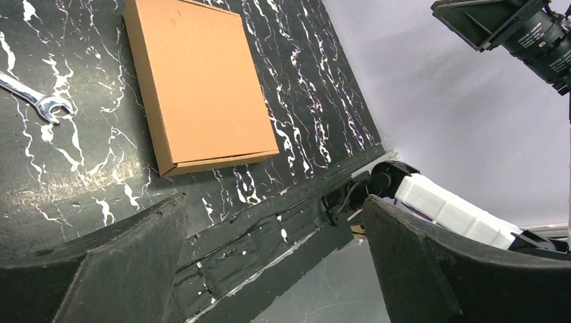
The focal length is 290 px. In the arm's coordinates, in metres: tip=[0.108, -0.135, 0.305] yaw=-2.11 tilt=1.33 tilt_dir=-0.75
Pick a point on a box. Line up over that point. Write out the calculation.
Box: pixel (211, 129)
Going straight down, the gripper lands at: (122, 245)
Error right in the picture ≈ 0.070 m
Error up in the picture ≈ 0.160 m
Picture right, in the arm's axes = (cos(yaw), sin(yaw)) = (cos(-2.11), sin(-2.11)) = (-0.513, -0.858)
Picture up, in the arm's axes = (-sin(yaw), cos(yaw)) = (0.858, -0.513)
Move = error right × picture right + error up × picture up = 0.070 × (-0.513, -0.858) + 0.160 × (0.858, -0.513) = (0.101, -0.142) m
New position = tip + move = (0.108, -0.135) + (0.101, -0.142) = (0.209, -0.277) m
Length of the move = √(0.101² + (-0.142)²) = 0.174 m
Lined up already (within 0.02 m)? 0.174 ≥ 0.02, so no
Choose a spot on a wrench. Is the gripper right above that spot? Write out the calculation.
Wrench: pixel (44, 102)
Going straight down, the gripper lands at: (122, 245)
Error right in the picture ≈ -0.118 m
Error up in the picture ≈ 0.156 m
Picture right, in the arm's axes = (cos(yaw), sin(yaw)) = (cos(-2.11), sin(-2.11)) = (-0.513, -0.858)
Picture up, in the arm's axes = (-sin(yaw), cos(yaw)) = (0.858, -0.513)
Move = error right × picture right + error up × picture up = -0.118 × (-0.513, -0.858) + 0.156 × (0.858, -0.513) = (0.194, 0.021) m
New position = tip + move = (0.108, -0.135) + (0.194, 0.021) = (0.302, -0.114) m
Length of the move = √(0.194² + 0.021²) = 0.195 m
Lined up (within 0.02 m)? 0.195 ≥ 0.02, so no
